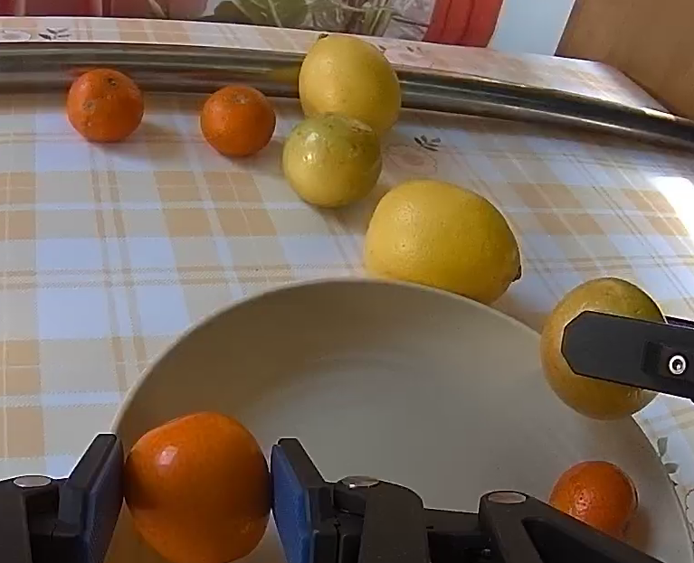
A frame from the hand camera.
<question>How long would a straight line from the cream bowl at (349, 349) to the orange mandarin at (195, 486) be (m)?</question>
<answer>0.118 m.</answer>
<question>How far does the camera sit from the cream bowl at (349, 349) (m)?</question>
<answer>0.243 m.</answer>
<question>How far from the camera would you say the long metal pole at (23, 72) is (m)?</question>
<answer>0.317 m.</answer>
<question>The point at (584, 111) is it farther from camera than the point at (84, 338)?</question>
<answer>Yes.</answer>
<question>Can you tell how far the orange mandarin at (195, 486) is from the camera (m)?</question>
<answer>0.130 m.</answer>
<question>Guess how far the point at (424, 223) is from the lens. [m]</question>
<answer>0.259 m.</answer>
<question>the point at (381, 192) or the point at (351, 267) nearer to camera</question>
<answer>The point at (351, 267).</answer>
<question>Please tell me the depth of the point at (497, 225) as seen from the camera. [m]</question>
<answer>0.265 m.</answer>
